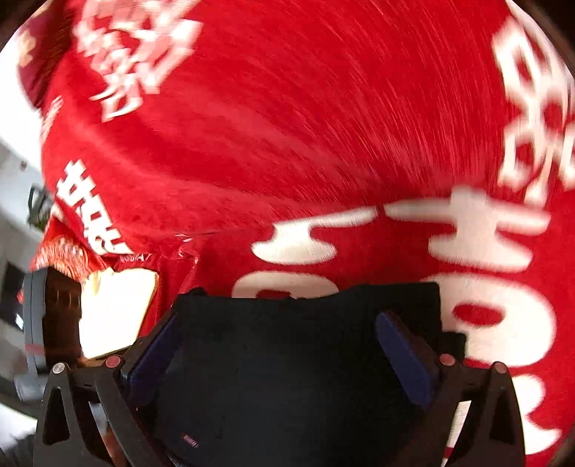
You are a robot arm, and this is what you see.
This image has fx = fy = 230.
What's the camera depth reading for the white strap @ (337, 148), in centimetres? No white strap visible
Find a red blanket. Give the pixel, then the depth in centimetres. (303, 124), 15.1 cm
